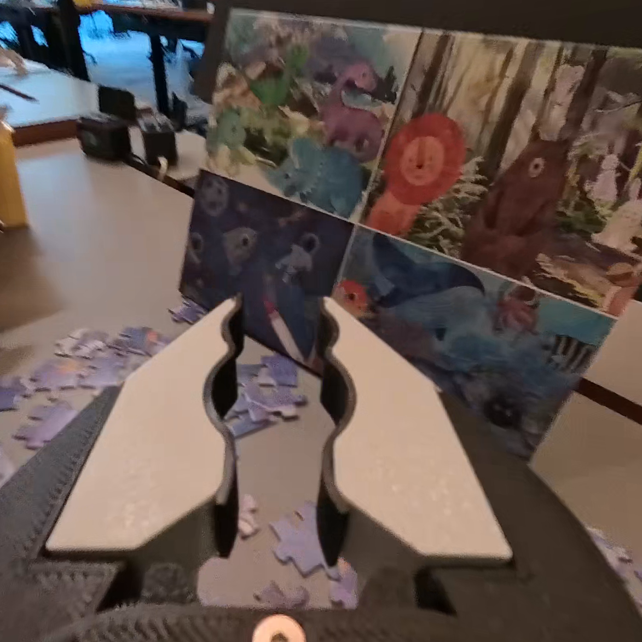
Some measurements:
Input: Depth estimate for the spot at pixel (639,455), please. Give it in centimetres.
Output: Close to 29.9 cm.
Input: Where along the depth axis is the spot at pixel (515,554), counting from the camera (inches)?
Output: I'd say 2.5 in.
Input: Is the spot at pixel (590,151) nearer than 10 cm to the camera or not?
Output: no
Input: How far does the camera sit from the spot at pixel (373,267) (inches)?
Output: Somewhere near 11.5 in.
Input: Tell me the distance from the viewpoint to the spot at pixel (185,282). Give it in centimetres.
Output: I'd say 38.3 cm.
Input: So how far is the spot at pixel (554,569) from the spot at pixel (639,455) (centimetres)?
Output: Close to 29.5 cm.
